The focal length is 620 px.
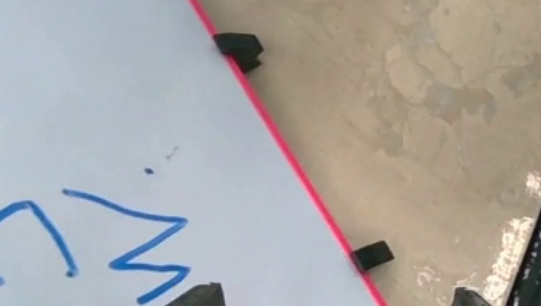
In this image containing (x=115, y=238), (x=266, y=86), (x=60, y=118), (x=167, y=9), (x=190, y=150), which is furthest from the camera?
(x=266, y=86)

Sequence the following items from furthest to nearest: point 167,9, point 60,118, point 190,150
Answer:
point 167,9, point 190,150, point 60,118

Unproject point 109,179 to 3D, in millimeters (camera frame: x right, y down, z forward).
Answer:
(-72, 12, 298)

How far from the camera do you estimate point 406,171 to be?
38.5cm

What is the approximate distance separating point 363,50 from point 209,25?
0.328 ft

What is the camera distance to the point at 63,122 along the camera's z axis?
0.30 m

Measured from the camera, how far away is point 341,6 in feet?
1.39

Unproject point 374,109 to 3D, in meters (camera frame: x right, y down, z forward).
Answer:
(0.068, -0.028, 0.399)

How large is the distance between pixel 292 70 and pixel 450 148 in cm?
11.3

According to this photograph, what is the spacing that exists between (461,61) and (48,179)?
265 mm

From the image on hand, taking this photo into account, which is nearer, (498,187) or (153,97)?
(153,97)

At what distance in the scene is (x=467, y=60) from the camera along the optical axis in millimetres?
409

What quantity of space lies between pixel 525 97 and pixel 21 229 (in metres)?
0.31

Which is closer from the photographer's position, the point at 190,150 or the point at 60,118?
the point at 60,118

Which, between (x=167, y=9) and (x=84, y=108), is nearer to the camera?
(x=84, y=108)

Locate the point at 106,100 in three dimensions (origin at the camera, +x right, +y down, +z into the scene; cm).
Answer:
(-7.8, -2.5, 32.2)

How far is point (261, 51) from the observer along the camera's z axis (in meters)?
0.39

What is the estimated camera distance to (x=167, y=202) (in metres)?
0.31

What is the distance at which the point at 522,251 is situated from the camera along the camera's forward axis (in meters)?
0.37

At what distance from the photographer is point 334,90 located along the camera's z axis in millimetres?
403

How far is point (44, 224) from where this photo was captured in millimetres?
273

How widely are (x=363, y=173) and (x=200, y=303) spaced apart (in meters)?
0.27

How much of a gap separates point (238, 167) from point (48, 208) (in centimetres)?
9.9
